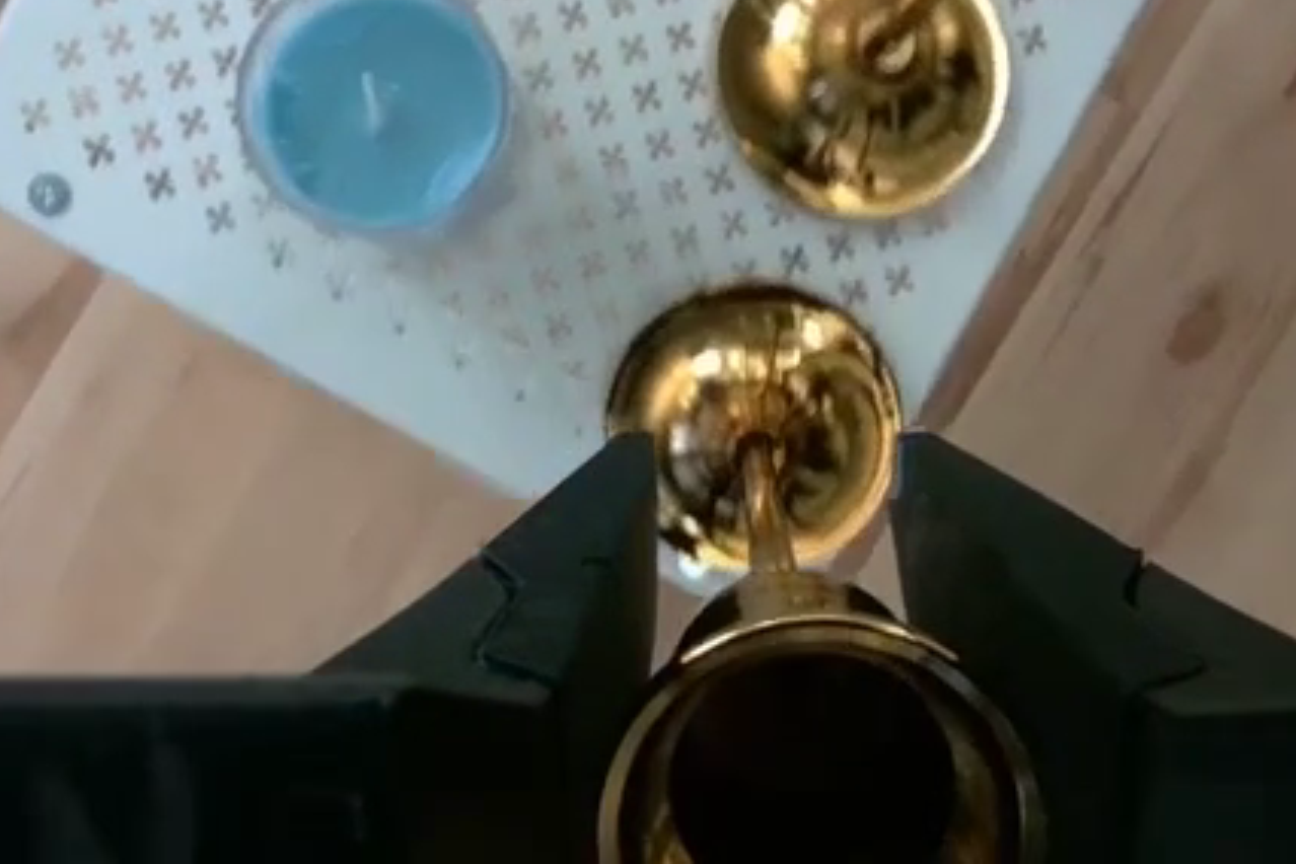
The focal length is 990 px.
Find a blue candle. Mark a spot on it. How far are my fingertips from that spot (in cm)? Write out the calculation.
Where the fingertips would meet: at (776, 496), depth ≈ 11.0 cm
Blue candle: at (369, 77), depth ≈ 19.0 cm
Ahead = object depth − fingertip depth = 19.0 − 11.0 = 8.0 cm
Right of the fingertips ≈ -7.1 cm
Down from the fingertips ≈ -6.7 cm
Total distance = √(ahead² + right² + down²) = √(8.0² + (-7.1)² + (-6.7)²) = 12.6 cm
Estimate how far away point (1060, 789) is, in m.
0.070
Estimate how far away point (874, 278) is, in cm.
23.1
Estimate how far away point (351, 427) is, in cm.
38.3
